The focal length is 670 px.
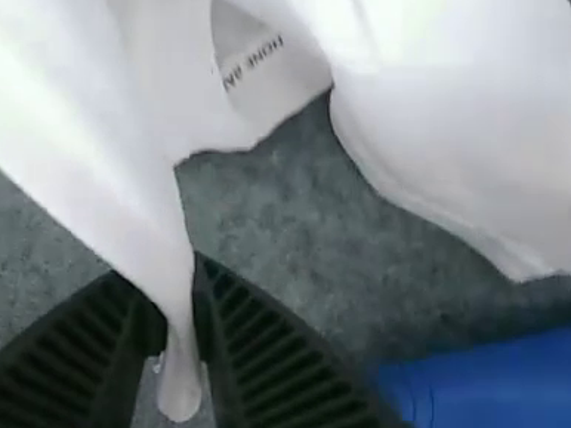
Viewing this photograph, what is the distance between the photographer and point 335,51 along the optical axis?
200mm

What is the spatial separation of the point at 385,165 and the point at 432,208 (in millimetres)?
26

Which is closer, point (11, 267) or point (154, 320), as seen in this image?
point (154, 320)

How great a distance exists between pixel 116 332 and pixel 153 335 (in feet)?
0.04

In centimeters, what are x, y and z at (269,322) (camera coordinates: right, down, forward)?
(-0.3, 1.8, 11.4)

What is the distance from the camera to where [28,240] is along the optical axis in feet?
0.72

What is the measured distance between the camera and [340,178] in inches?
9.35

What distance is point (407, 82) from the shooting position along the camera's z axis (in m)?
0.20

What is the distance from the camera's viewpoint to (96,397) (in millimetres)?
94

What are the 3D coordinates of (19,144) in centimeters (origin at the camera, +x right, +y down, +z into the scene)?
(-4.7, -1.2, 11.4)

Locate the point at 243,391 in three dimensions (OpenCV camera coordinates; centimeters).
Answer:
(-0.6, 2.5, 9.8)

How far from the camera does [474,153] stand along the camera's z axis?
20.9 cm

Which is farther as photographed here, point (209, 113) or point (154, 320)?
point (209, 113)

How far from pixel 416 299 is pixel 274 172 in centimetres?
7.7

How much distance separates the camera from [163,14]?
20.0cm

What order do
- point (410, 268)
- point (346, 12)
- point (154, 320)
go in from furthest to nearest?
point (410, 268) > point (346, 12) > point (154, 320)

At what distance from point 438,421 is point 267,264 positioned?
0.268 ft

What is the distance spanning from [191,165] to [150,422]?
0.10m

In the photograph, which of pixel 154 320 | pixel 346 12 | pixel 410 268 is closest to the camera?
pixel 154 320

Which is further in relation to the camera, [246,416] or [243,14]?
[243,14]

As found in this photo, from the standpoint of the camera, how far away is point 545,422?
26.9 cm

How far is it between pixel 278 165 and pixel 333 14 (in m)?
0.06

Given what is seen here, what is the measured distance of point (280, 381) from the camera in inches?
3.93
